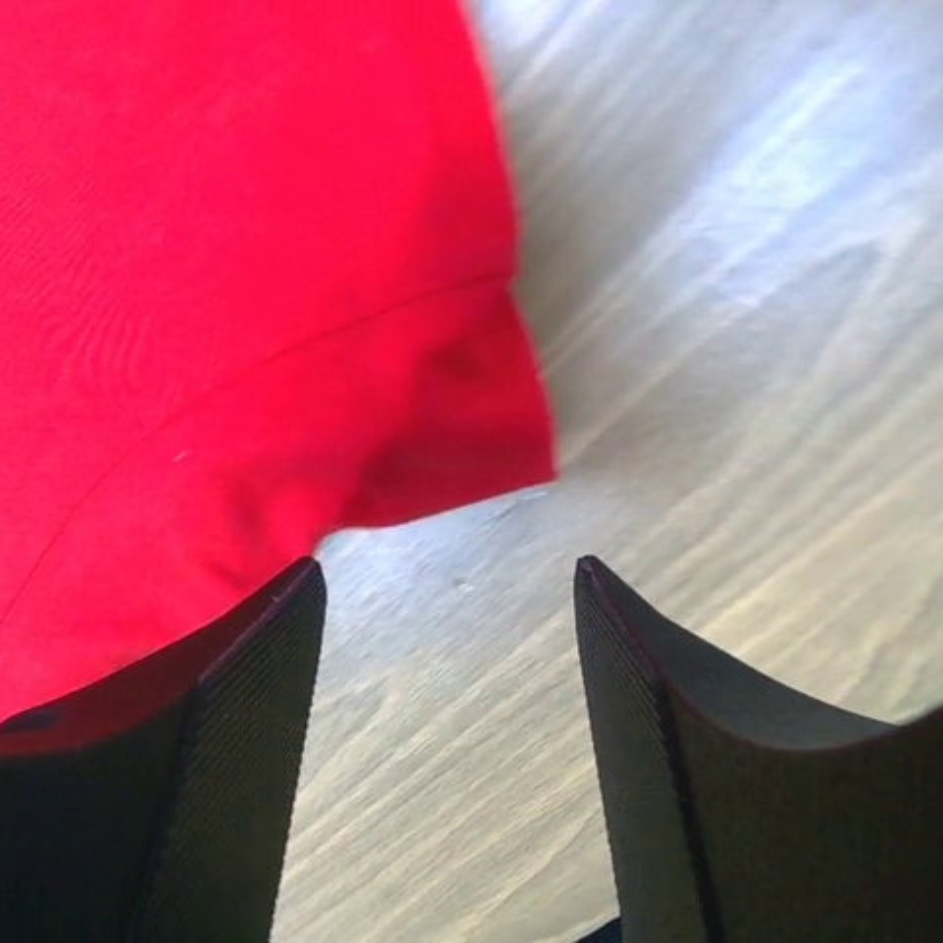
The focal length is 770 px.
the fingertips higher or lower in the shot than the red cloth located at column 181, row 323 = lower
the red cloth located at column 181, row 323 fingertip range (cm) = 7.4
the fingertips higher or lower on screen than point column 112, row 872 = higher
